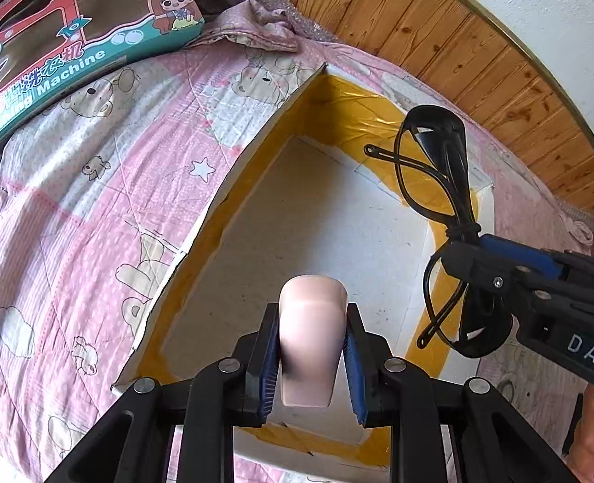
Question: How much distance separates the camera from the pink block at (311, 341)? Roughly is fine. Tell me briefly.
Answer: Close to 10 centimetres.

Question: Looking at this photo, what's the depth of pixel (216, 373)? Roughly is fine. Answer in a sentence.
Answer: The depth is 8 centimetres.

Question: Given pixel (179, 390) and pixel (347, 258), return the one closer to the camera. Answer in a sentence.
Answer: It looks like pixel (179, 390) is nearer.

Question: Pixel (131, 237) or pixel (173, 94), which one's closer? Answer in a sentence.
Answer: The closer one is pixel (131, 237).

Question: what's the real distance pixel (347, 258) to the pink block at (311, 341)
Roughly is fine. Tell me briefly.
Answer: Close to 22 centimetres.

Question: depth of pixel (387, 33)
Roughly is fine. Tell me briefly.
Answer: About 39 centimetres.

